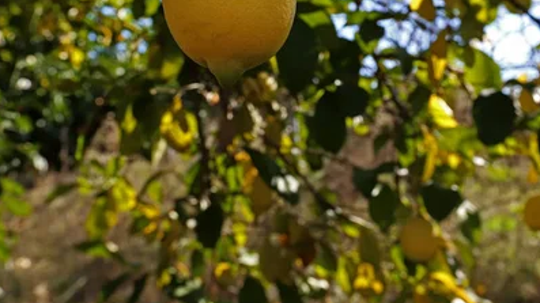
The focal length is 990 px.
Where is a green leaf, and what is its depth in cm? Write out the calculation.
Pixel: (298, 57)
Endpoints: (294, 93), (302, 21)
Apparent size = √((302 − 294)² + (93 − 21)²) = 72 px
True size ≈ 5.6 cm
Depth = focal length × true size / apparent size = 990 × 5.6 / 72 = 77.0 cm
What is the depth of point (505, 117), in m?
0.894
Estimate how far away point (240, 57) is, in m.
0.506
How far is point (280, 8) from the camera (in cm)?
50.2
